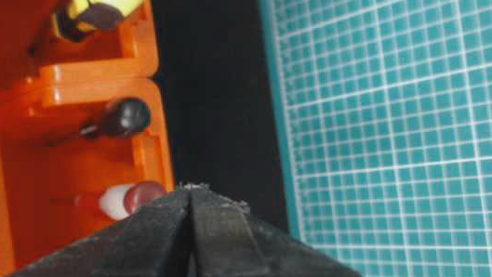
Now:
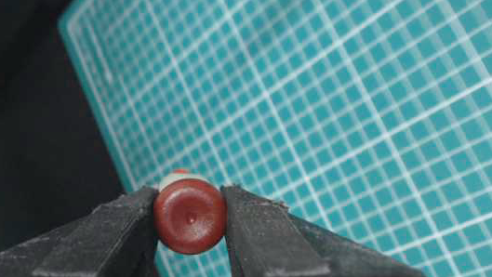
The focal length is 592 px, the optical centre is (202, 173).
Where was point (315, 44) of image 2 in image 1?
out of view
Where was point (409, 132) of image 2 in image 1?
out of view
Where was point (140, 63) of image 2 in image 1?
out of view
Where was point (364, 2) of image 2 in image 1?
out of view
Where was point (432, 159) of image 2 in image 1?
out of view
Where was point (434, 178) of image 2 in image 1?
out of view
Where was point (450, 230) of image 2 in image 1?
out of view
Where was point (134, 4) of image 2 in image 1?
out of view
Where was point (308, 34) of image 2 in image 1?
out of view
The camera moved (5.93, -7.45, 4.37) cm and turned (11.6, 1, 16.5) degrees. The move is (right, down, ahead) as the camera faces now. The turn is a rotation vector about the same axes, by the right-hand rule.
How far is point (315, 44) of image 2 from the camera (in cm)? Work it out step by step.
Same point in image 1: out of view, so can't triangulate
Depth: about 29.1 cm
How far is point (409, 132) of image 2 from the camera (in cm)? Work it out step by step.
Same point in image 1: out of view, so can't triangulate
Depth: about 26.4 cm
